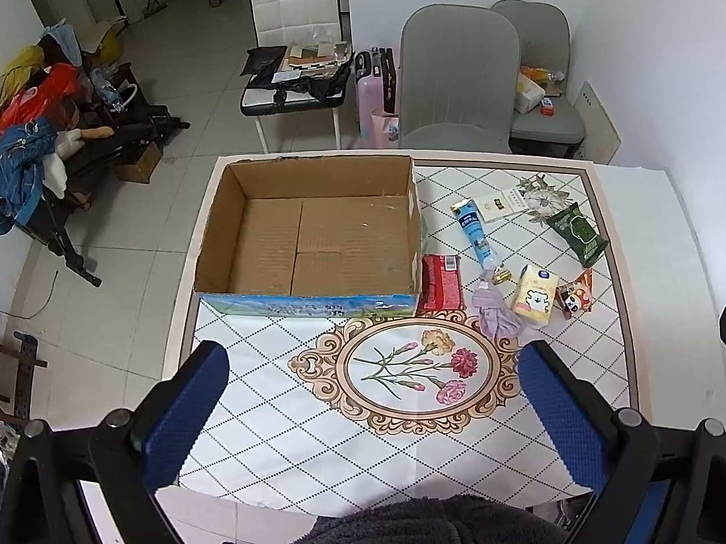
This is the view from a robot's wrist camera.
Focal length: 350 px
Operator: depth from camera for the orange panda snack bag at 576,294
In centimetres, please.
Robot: 53.1 centimetres.
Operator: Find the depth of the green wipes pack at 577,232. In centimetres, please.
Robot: 59.1 centimetres.
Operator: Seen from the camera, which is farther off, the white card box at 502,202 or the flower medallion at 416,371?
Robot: The white card box.
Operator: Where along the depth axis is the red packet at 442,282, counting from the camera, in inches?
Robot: 22.8 inches.
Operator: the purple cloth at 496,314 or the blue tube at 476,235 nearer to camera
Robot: The purple cloth.
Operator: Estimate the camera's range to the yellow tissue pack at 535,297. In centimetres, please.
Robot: 53.3 centimetres.
